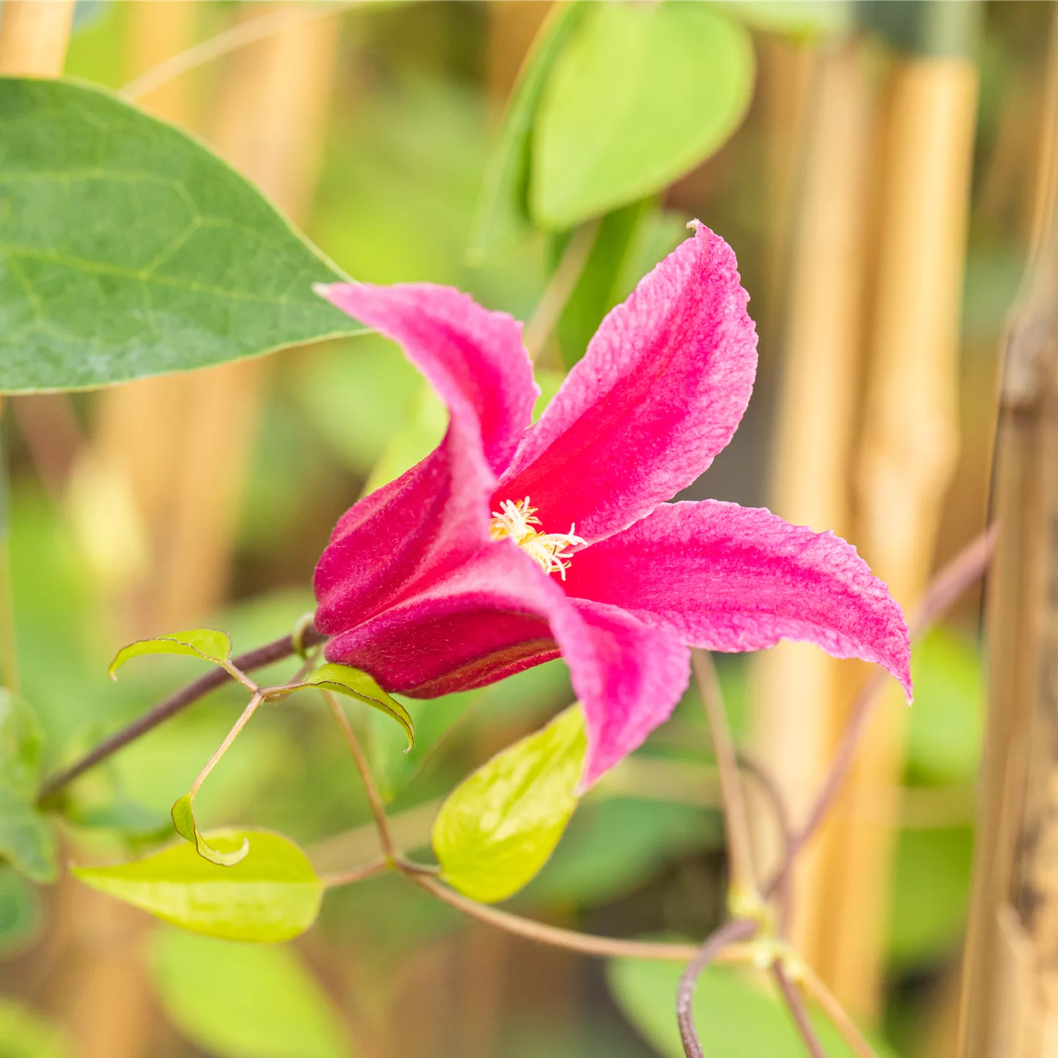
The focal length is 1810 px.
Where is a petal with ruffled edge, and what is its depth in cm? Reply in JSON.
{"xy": [524, 637], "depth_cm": 14.9}
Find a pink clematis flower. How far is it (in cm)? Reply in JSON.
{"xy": [586, 516], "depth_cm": 16.2}
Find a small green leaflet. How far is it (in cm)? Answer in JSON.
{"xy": [221, 891], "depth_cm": 17.0}
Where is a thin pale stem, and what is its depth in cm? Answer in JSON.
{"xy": [569, 934], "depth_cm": 18.9}
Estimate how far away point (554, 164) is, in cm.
21.7
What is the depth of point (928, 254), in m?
0.28
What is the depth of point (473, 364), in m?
0.14
